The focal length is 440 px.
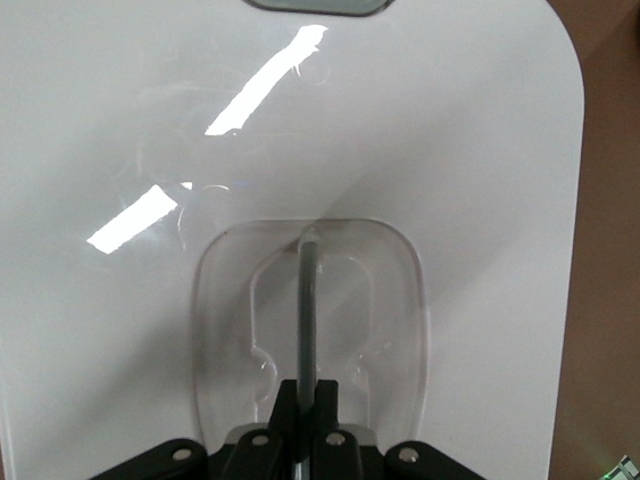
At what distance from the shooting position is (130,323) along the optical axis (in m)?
0.177

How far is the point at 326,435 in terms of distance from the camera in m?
0.120

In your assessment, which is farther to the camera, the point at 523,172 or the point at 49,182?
the point at 523,172

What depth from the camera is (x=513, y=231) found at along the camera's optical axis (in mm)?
189

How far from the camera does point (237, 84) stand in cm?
16.6

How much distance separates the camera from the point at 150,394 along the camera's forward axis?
185 mm

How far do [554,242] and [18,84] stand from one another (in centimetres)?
21.4

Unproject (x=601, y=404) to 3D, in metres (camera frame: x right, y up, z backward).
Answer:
(0.354, -0.206, -0.536)

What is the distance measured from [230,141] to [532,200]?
129 millimetres

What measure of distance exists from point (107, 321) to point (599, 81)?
1.576ft

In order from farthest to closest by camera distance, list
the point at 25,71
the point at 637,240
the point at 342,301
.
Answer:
the point at 637,240
the point at 342,301
the point at 25,71

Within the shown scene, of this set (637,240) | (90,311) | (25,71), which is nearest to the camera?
(25,71)

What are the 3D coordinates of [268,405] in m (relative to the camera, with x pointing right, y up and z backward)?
(-0.022, -0.073, -0.195)

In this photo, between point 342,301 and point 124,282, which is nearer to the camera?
point 124,282

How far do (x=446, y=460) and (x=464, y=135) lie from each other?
0.125 metres

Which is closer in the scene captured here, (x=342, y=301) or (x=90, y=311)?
(x=90, y=311)

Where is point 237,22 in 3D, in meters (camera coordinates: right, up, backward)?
(-0.030, 0.078, -0.159)

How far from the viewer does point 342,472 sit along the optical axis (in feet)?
0.325

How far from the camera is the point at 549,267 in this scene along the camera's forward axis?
0.191 metres

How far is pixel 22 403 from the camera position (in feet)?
0.553

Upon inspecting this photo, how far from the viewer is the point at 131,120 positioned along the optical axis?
16.3cm

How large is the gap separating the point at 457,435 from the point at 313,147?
0.145 meters

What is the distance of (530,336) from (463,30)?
0.440ft
